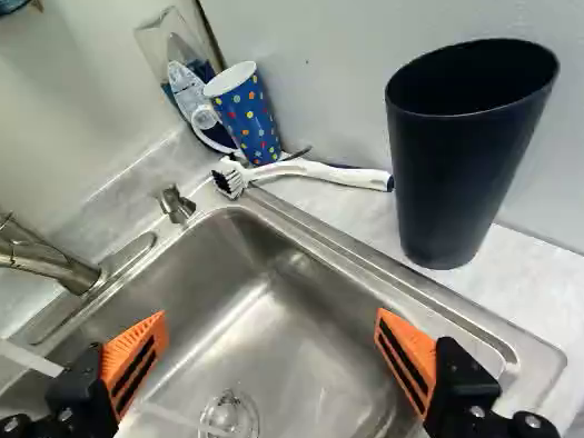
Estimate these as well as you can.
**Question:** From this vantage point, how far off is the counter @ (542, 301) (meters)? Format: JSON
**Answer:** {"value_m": 0.217}

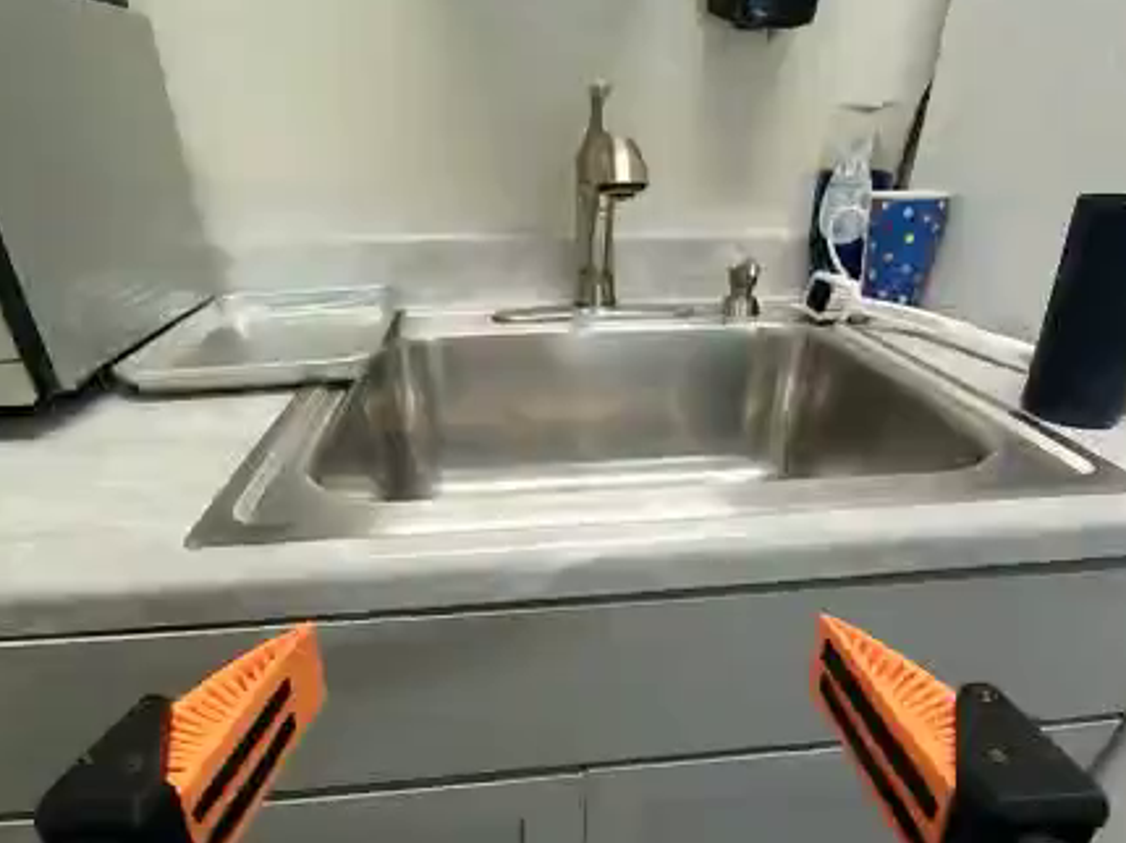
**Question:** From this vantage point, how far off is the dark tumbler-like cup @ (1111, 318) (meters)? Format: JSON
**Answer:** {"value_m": 0.460}

